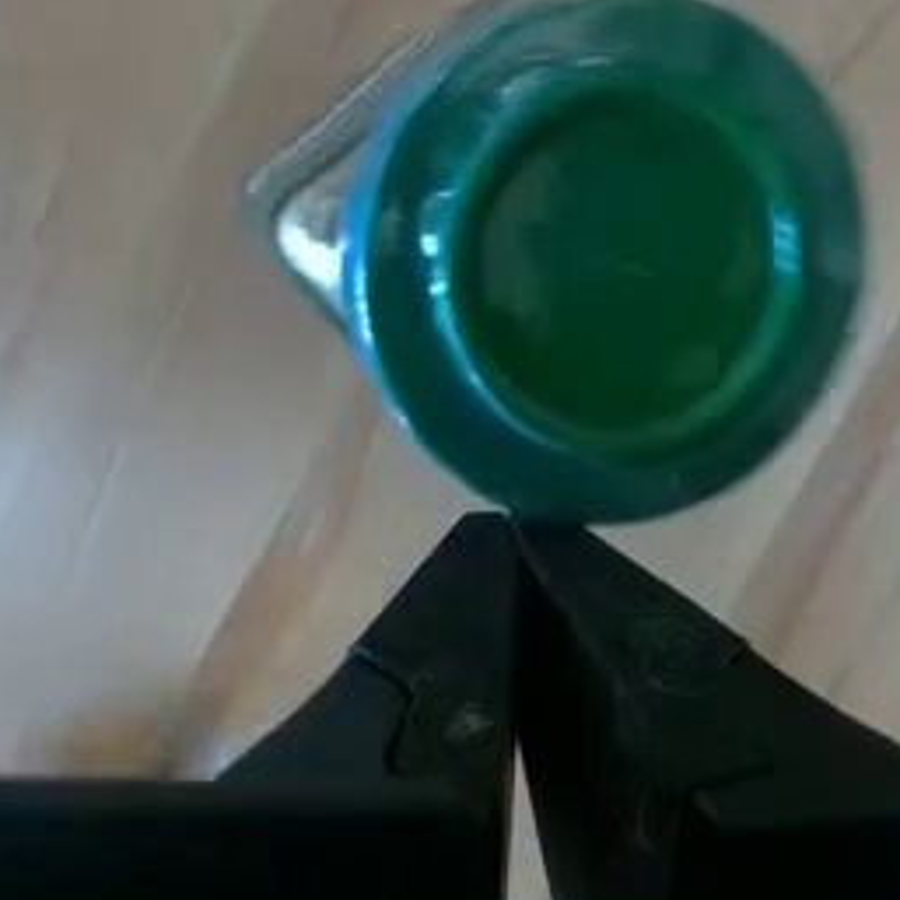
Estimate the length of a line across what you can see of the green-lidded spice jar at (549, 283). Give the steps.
Physical span ≈ 4.4 cm
Edge pixels: (389, 405), (813, 84)
Apparent span = sqrt((813 - 389)^2 + (405 - 84)^2) = 532 px
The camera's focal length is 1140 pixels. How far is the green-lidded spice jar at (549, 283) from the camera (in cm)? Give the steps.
Depth = focal length * physical span / apparent span = 1140 * 4.4 / 532 = 9.4 cm
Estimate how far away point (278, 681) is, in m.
0.210
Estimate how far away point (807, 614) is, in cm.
22.7
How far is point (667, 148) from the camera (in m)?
0.088
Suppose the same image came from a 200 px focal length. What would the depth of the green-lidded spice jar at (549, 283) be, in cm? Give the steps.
Depth = focal length * physical span / apparent span = 200 * 4.4 / 532 = 1.7 cm
